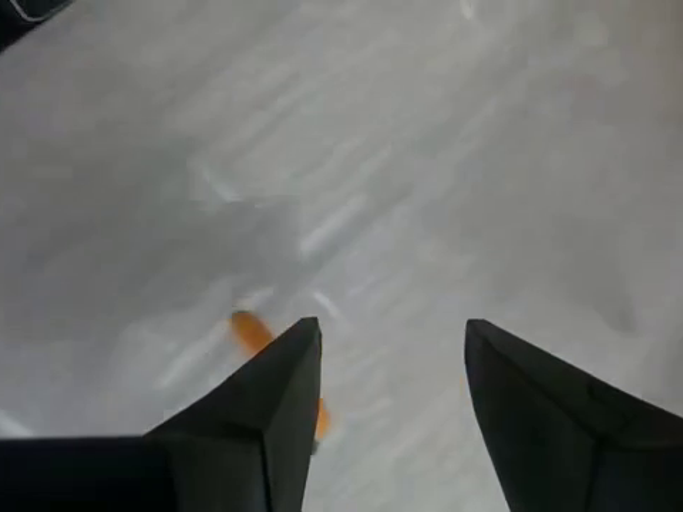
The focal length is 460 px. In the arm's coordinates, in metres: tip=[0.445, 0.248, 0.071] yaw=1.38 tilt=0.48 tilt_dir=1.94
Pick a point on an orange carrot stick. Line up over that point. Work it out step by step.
Orange carrot stick: pixel (255, 334)
Where the gripper would land: (306, 292)
Offset right in the image ≈ -0.020 m
Offset up in the image ≈ -0.013 m
Image right, in the arm's axes = (cos(yaw), sin(yaw)) = (cos(1.38), sin(1.38)) = (0.190, 0.982)
Image up, in the arm's axes = (-sin(yaw), cos(yaw)) = (-0.982, 0.190)
Move = offset right · image right + offset up · image up = -0.020 · (0.190, 0.982) + (-0.013) · (-0.982, 0.190) = (0.009, -0.022) m
Target = tip + move = (0.445, 0.248) + (0.009, -0.022) = (0.454, 0.226) m
Length of the move = √(0.009² + (-0.022)²) = 0.024 m
Lined up before moving (within 0.02 m)? 0.024 ≥ 0.02, so no
